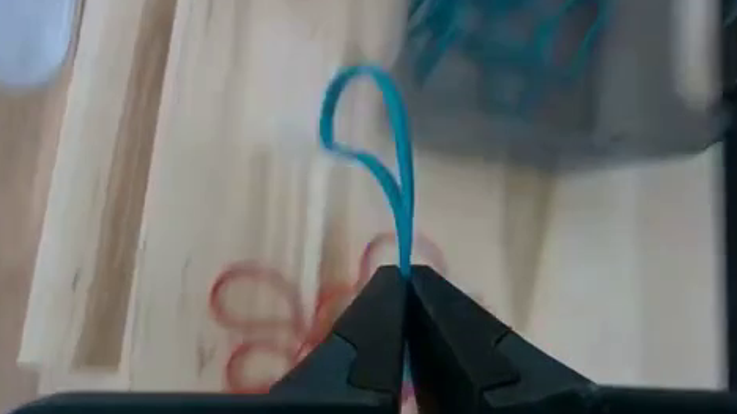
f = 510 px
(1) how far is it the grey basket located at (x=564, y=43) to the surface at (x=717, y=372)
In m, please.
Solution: 0.200
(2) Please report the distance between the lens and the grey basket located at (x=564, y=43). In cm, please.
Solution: 28.8
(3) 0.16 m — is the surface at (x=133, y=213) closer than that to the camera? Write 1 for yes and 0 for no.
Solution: 0
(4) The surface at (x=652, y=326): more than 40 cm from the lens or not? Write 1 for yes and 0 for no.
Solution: 0
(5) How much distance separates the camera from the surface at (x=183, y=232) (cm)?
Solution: 24.4
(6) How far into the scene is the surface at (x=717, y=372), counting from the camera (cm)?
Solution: 28.0
